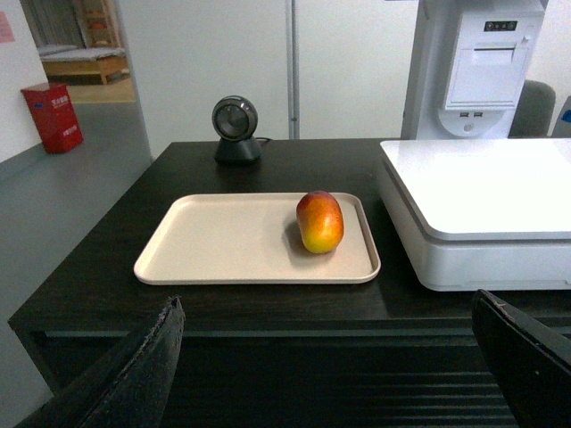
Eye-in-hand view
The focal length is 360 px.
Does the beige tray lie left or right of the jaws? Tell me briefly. Left, I think.
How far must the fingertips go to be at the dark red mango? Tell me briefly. I estimate 34.6 cm.
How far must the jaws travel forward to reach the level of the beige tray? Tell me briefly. Approximately 34.2 cm.
